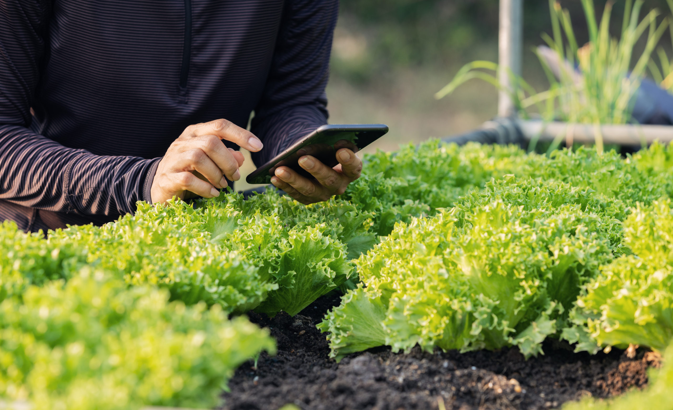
Question: What is the real-world size of the black smartphone at its longest?
Answer: approx. 15.9 cm

Question: What's the biggest dimension of the green lettuce plant at column 480, row 273?
Answer: approx. 28.8 cm

Question: Tell me how far it is between the green lettuce plant at column 480, row 273 and the shirt cuff at column 150, row 180.
Answer: approx. 36.8 cm

